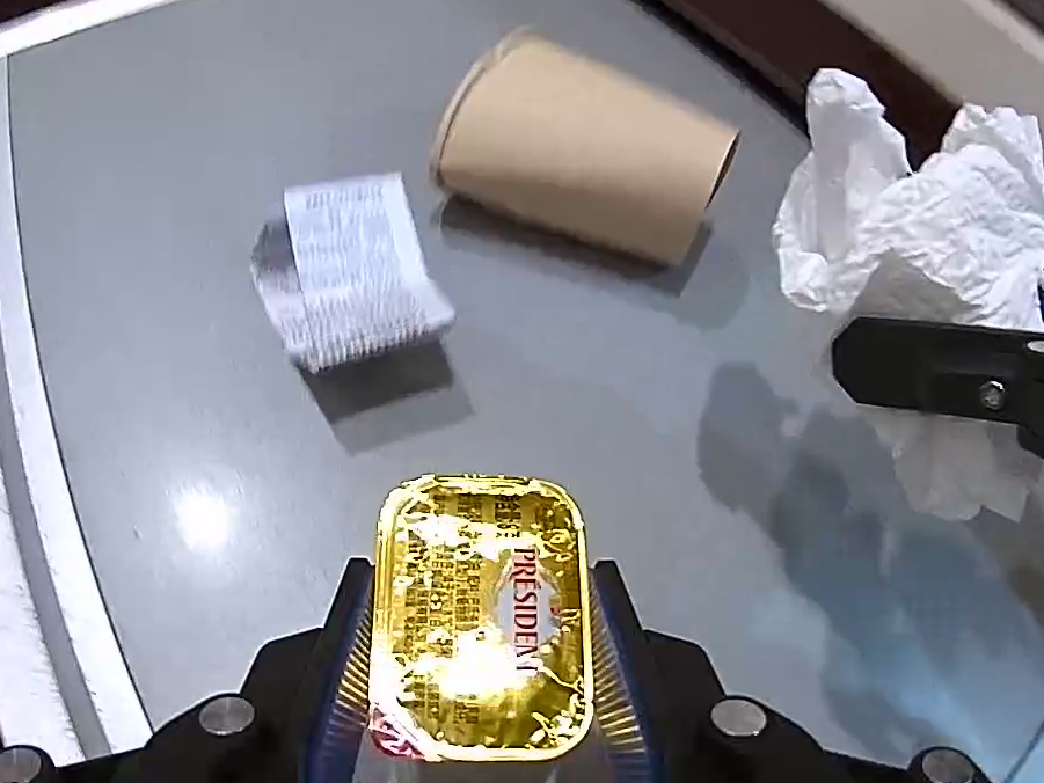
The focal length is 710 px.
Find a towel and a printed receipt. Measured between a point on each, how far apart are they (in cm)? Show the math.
Towel: pixel (915, 241), depth ≈ 11.6 cm
Printed receipt: pixel (353, 264), depth ≈ 20.3 cm
Difference in the image plane ≈ 12.2 cm
Depth difference = 20.3 - 11.6 = 8.7 cm
Straight-line distance = √(difference in the image plane² + depth difference²) = √(12.2² + 8.7²) = 15.0 cm
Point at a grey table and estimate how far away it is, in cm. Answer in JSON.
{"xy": [162, 310], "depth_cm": 20.4}
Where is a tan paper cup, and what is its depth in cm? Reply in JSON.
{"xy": [579, 166], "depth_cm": 20.9}
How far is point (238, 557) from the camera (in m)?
0.17
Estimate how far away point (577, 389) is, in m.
0.21
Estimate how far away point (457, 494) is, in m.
0.12
